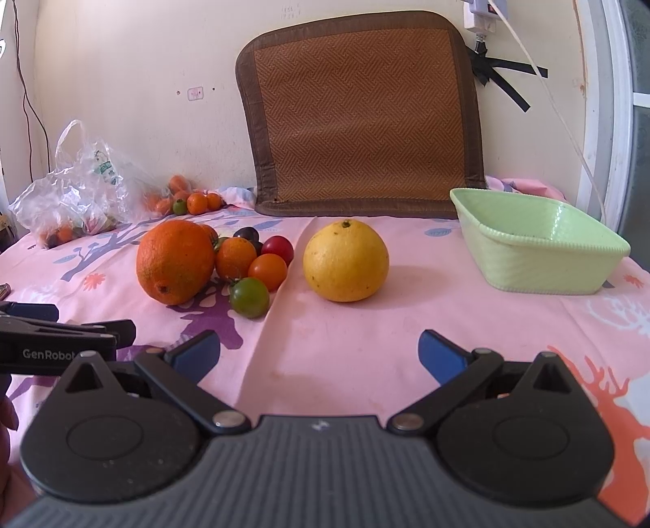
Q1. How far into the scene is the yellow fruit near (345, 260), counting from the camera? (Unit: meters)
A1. It's roughly 0.202 meters from the lens.

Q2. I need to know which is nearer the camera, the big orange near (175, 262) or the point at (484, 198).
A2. The nearer one is the big orange near (175, 262).

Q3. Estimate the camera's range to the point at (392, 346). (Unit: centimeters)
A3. I'd say 17.9 centimeters.

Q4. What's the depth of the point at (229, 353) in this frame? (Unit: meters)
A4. It's about 0.181 meters away.

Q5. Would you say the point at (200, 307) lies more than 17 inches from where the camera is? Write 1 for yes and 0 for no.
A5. 0

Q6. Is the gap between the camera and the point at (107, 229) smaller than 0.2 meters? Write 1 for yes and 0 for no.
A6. 0

